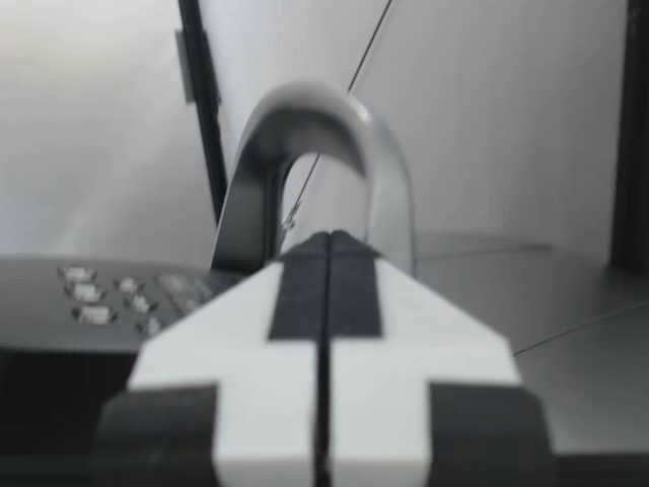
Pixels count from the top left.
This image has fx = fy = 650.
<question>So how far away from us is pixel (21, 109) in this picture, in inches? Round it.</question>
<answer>33 in</answer>
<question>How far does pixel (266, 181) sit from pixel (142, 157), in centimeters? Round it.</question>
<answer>66 cm</answer>
